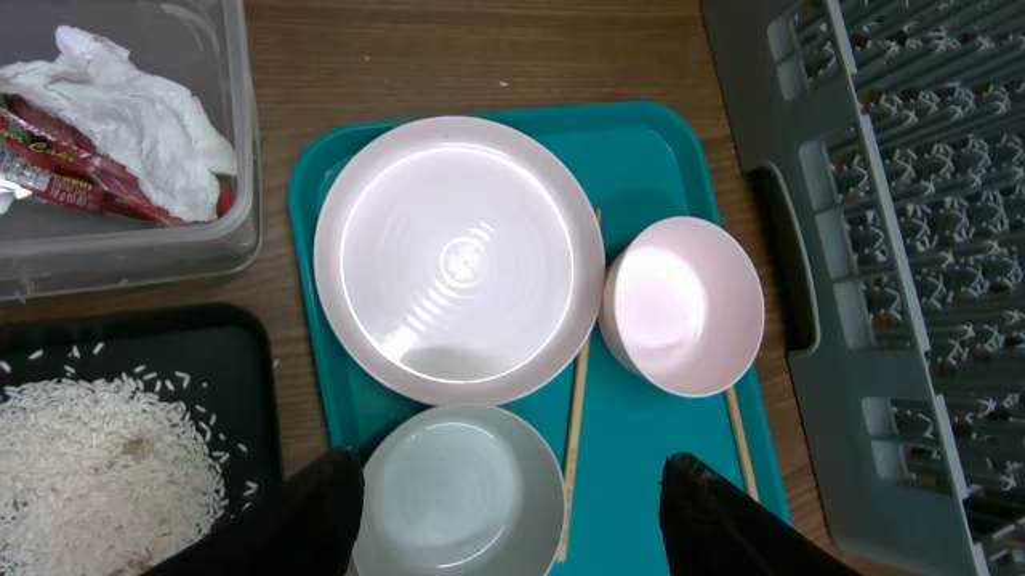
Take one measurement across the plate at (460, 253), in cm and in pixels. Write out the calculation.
Real size ≈ 18.5 cm
Edges: (314, 260), (602, 260)
Size in pixels = 602 − 314 = 288 px
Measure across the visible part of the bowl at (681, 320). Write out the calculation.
Real size ≈ 11.2 cm
Edges: (642, 373), (732, 239)
Size in pixels = √((732 − 642)² + (373 − 239)²) = 161 px
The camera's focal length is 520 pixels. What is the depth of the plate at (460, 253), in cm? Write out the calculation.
Depth = focal length × real size / size in pixels = 520 × 18.5 / 288 = 33.4 cm
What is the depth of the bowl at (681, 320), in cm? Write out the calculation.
Depth = focal length × real size / size in pixels = 520 × 11.2 / 161 = 36.2 cm
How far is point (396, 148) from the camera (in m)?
0.325
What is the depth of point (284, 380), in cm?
30.5
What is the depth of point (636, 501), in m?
0.364
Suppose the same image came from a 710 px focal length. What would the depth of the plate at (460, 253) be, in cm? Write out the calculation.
Depth = focal length × real size / size in pixels = 710 × 18.5 / 288 = 45.6 cm
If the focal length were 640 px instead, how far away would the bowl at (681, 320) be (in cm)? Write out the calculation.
Depth = focal length × real size / size in pixels = 640 × 11.2 / 161 = 44.5 cm
